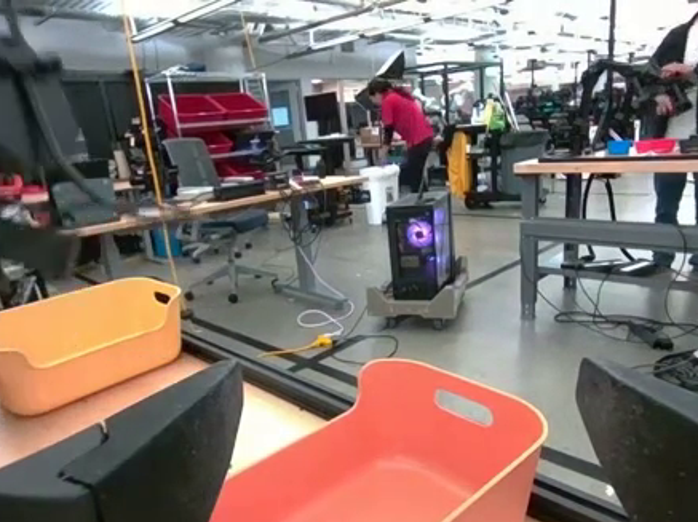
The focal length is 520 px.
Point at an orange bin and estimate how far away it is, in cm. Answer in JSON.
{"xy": [393, 495], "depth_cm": 34.9}
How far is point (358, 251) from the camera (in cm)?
407.4
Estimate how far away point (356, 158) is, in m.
4.826
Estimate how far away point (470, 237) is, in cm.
409.4
